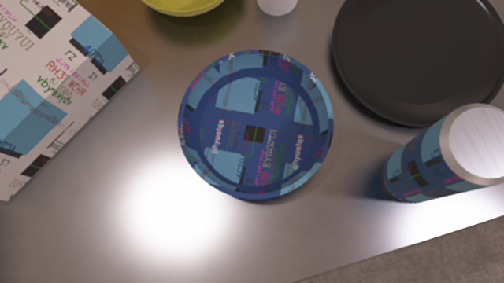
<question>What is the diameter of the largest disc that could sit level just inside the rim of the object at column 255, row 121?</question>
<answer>13.1 cm</answer>
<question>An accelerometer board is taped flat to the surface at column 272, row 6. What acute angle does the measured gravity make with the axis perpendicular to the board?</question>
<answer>87 deg</answer>
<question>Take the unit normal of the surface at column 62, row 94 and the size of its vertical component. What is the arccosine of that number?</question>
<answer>90 deg</answer>
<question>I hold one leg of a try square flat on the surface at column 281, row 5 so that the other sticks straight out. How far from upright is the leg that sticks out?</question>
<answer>87 deg</answer>
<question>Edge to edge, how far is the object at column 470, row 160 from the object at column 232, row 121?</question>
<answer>5.5 cm</answer>
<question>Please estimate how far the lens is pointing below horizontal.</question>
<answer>76 deg</answer>
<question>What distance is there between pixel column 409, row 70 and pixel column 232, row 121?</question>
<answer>18.2 cm</answer>
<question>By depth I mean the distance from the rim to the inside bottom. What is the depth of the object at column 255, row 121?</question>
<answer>2.9 cm</answer>
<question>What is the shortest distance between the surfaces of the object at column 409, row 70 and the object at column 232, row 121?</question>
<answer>3.0 cm</answer>
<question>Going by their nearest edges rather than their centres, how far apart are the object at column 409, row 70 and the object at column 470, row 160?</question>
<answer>1.7 cm</answer>
